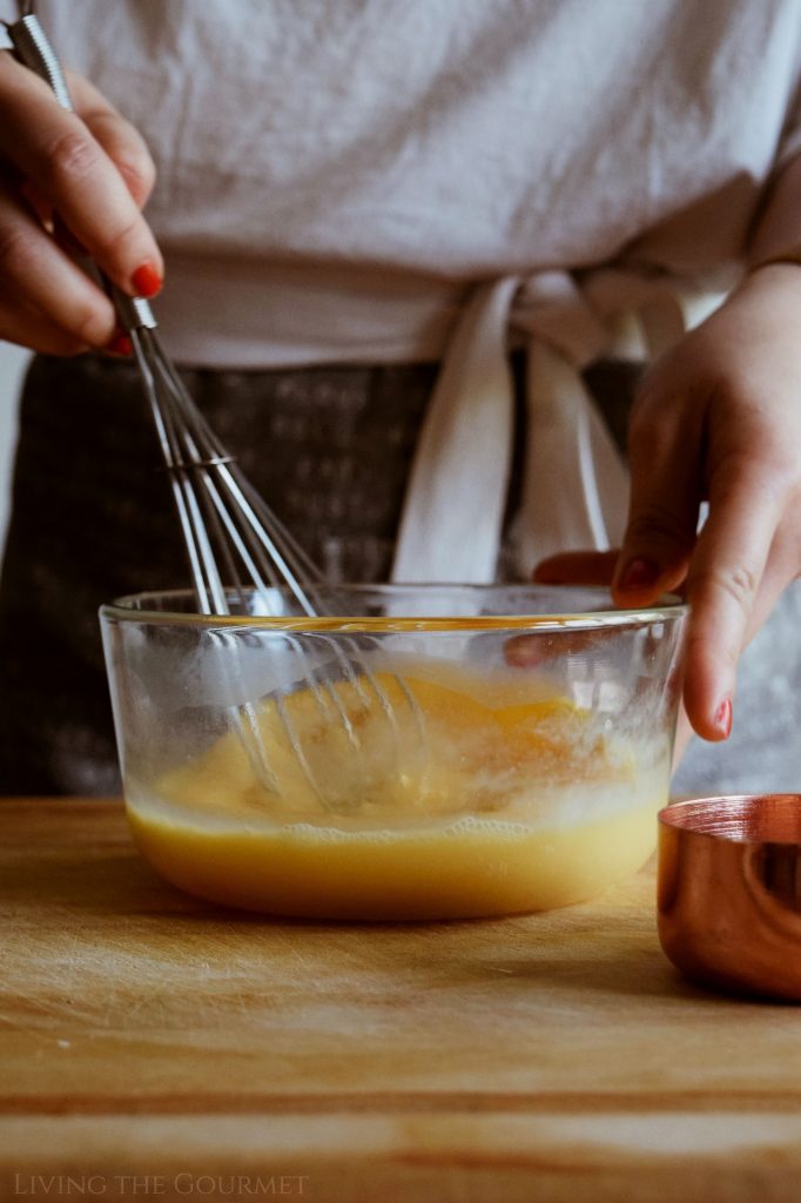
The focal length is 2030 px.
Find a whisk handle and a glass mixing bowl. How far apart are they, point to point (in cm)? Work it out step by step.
Whisk handle: pixel (54, 78), depth ~ 62.8 cm
Glass mixing bowl: pixel (395, 748), depth ~ 52.8 cm
Difference in the image plane ~ 22.6 cm
Depth difference = 62.8 - 52.8 = 10.0 cm
Distance = sqrt(difference in the image plane**2 + depth difference**2) = sqrt(22.6**2 + 10.0**2) = 24.7 cm
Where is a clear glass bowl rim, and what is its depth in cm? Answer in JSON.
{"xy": [398, 620], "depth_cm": 52.2}
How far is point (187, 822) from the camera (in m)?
0.548
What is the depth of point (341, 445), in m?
0.793
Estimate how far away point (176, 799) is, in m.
0.552
